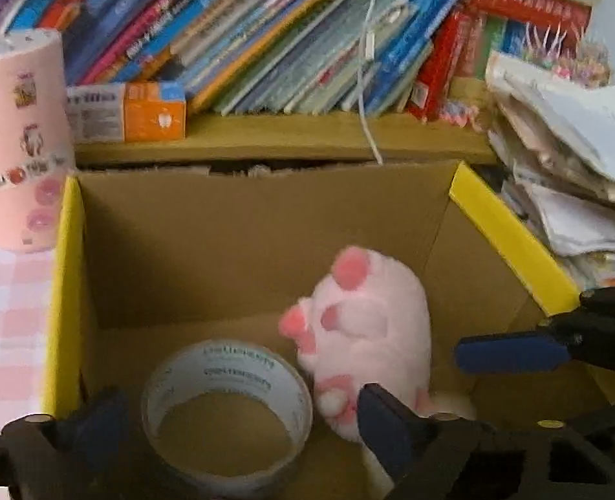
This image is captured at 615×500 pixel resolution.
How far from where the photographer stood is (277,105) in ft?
1.649

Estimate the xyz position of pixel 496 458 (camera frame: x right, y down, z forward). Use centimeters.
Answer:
(3.8, 4.0, 8.3)

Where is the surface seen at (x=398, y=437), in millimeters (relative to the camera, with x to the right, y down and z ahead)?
(24, 46, 113)

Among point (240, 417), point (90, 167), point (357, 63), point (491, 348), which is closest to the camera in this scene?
point (491, 348)

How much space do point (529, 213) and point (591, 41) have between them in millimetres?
305

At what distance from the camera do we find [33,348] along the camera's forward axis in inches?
10.81

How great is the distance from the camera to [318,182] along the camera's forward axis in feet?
0.910

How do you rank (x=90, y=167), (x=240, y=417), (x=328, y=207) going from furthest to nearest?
(x=90, y=167)
(x=328, y=207)
(x=240, y=417)

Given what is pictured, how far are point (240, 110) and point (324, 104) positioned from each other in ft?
0.313

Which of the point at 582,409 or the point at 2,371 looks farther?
the point at 2,371

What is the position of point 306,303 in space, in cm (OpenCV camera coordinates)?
(0.0, 3.1, 27.6)

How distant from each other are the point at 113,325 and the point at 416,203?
213mm

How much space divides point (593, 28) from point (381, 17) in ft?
1.148

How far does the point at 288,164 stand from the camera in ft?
1.598

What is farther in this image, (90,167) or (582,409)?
(90,167)

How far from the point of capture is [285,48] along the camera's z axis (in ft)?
1.533

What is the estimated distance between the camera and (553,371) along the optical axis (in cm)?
23.0

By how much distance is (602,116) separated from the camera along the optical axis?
1.650 feet

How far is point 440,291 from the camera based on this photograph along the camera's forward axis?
336 mm

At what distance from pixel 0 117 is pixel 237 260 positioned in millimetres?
191

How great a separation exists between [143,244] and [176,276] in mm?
32

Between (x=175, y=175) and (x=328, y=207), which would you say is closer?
(x=175, y=175)

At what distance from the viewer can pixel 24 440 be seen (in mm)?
79
